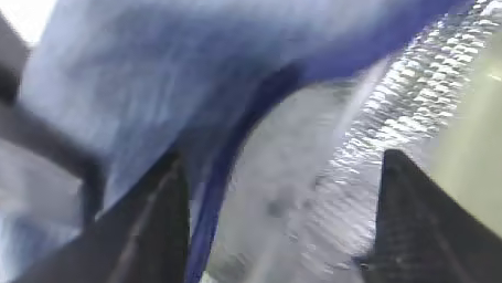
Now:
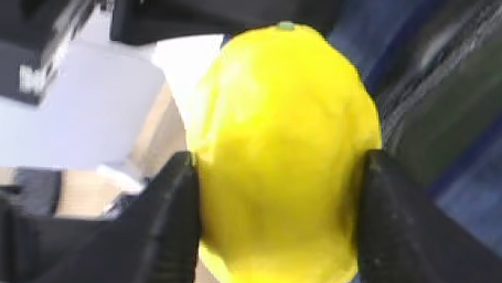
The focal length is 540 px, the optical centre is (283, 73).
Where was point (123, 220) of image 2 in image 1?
on the gripper
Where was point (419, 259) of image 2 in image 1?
on the gripper
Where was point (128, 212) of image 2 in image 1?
on the gripper
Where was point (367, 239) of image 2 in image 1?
on the gripper
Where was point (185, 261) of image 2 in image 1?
on the gripper
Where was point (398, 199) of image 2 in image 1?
on the gripper
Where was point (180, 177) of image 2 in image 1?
on the gripper
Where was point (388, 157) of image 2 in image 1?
on the gripper
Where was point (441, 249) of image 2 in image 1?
on the gripper
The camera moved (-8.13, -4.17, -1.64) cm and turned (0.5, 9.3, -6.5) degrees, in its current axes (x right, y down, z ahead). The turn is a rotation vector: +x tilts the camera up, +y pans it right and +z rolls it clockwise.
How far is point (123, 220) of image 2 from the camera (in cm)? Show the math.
Match in image 1: it moves with the camera, so can't triangulate
Estimated depth ≈ 8.8 cm
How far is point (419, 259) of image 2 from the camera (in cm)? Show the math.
Match in image 1: it moves with the camera, so can't triangulate
Estimated depth ≈ 7.8 cm
